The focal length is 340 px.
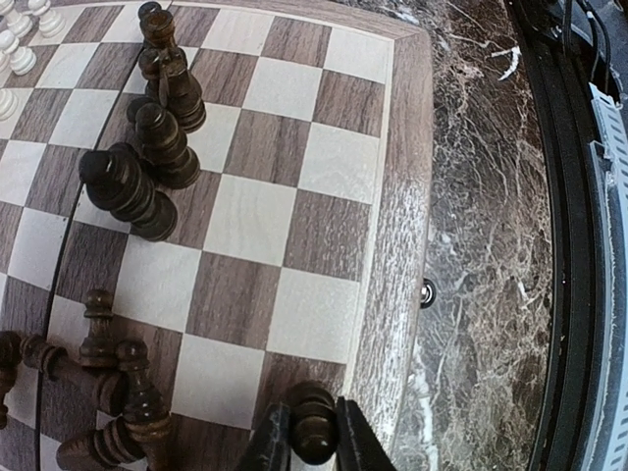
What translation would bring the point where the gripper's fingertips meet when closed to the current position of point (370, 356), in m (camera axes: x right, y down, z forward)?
(0.022, -0.010, 0.025)

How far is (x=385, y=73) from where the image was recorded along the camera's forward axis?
14.5 centimetres

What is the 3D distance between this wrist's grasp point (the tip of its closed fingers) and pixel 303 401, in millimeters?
7

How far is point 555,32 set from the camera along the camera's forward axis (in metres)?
0.206

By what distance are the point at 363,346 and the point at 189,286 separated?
0.067m

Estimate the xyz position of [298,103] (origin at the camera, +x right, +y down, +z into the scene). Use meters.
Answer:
(-0.003, -0.057, 0.136)

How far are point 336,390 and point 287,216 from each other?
0.067m

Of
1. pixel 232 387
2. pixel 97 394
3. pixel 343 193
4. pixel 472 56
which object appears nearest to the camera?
pixel 97 394

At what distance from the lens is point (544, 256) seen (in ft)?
0.534

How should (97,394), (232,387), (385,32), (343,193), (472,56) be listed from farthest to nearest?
(472,56) → (385,32) → (343,193) → (232,387) → (97,394)

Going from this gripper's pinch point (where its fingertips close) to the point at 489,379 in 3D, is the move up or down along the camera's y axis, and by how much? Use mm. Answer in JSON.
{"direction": "down", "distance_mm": 19}

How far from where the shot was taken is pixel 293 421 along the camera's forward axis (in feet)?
0.268

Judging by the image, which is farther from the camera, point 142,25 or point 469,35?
point 469,35

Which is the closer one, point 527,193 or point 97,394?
point 97,394

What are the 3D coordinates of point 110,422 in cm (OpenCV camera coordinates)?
(-6.7, 6.4, 9.0)

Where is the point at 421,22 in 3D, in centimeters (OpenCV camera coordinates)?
(8.0, -14.8, 19.0)

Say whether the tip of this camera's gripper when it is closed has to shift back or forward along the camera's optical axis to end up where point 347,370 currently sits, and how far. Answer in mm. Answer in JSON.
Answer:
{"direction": "forward", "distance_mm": 23}

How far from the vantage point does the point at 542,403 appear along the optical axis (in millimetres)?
144

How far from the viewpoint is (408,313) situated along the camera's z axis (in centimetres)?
12.3

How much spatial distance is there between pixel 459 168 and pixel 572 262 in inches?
3.92

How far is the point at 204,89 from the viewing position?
0.434 feet

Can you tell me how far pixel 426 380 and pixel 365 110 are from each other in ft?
0.414

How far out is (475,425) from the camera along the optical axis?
0.139 meters

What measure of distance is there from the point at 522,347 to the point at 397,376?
89 mm

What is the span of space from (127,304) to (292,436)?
0.076 m

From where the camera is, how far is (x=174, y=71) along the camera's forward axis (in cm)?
9.3

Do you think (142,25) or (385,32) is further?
(385,32)
